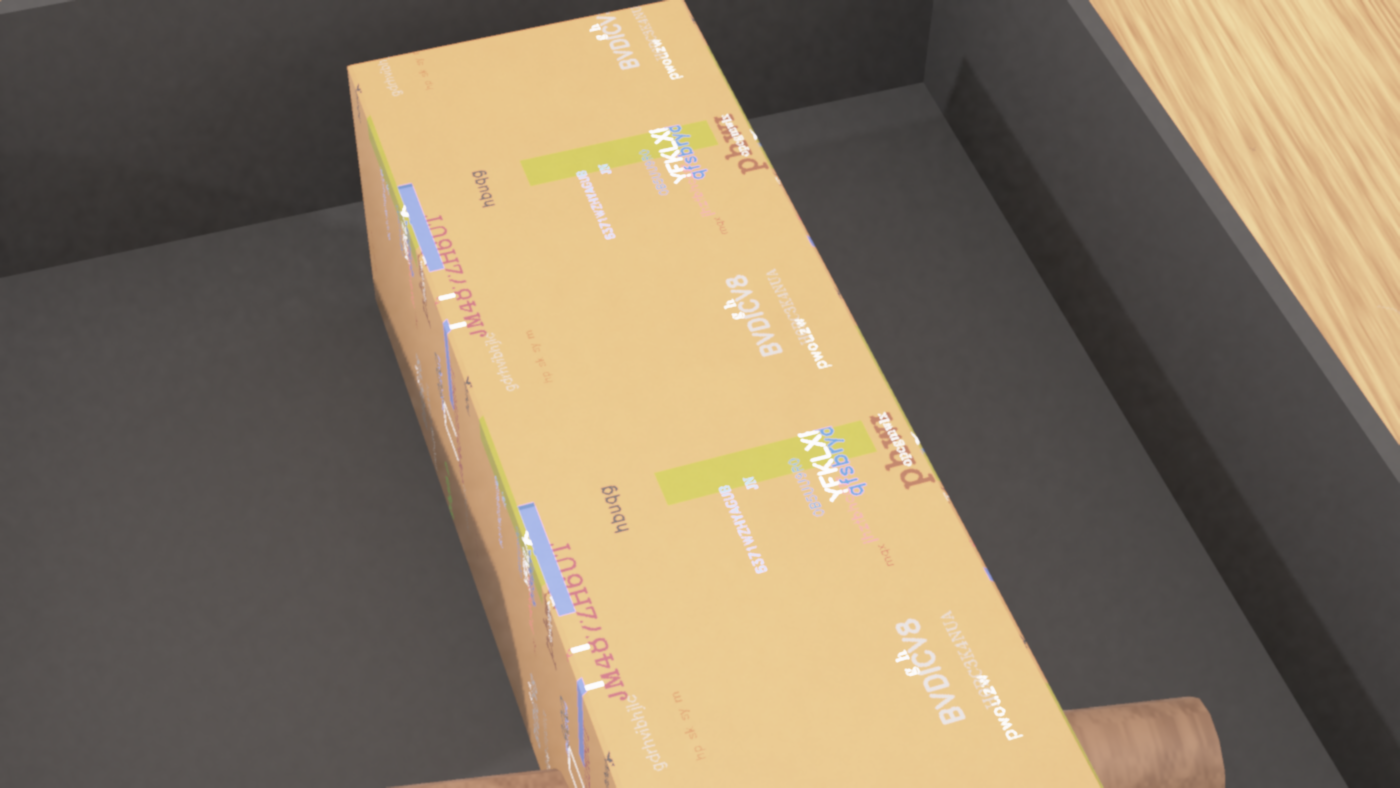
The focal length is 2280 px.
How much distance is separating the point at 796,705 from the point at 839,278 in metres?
0.18

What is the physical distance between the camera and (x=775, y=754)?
35.3cm

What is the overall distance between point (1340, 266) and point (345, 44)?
232 mm

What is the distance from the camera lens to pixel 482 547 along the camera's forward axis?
43.4cm

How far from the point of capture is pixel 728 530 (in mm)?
382

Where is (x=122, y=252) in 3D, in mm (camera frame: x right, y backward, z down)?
(-131, -518, -32)

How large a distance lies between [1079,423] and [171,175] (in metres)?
0.21

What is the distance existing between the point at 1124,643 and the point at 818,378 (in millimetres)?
95

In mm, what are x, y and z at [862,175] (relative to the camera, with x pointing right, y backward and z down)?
(38, -541, -52)

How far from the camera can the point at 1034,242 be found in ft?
1.70

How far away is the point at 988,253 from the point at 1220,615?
0.11 meters

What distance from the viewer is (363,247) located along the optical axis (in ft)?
1.71

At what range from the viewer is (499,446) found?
0.39m

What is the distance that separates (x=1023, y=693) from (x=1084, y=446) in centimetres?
13.4

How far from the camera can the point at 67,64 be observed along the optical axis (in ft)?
1.56

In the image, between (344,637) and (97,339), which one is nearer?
(344,637)

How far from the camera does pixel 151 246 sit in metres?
0.52

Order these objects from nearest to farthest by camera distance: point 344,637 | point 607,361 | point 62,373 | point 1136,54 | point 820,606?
1. point 820,606
2. point 607,361
3. point 344,637
4. point 62,373
5. point 1136,54

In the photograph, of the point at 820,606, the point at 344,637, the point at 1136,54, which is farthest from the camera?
the point at 1136,54

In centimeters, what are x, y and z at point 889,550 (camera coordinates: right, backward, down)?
(3.2, -38.0, 2.6)

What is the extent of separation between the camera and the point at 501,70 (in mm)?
457

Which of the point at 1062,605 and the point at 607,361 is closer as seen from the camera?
the point at 607,361

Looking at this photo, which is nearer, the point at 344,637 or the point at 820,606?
the point at 820,606
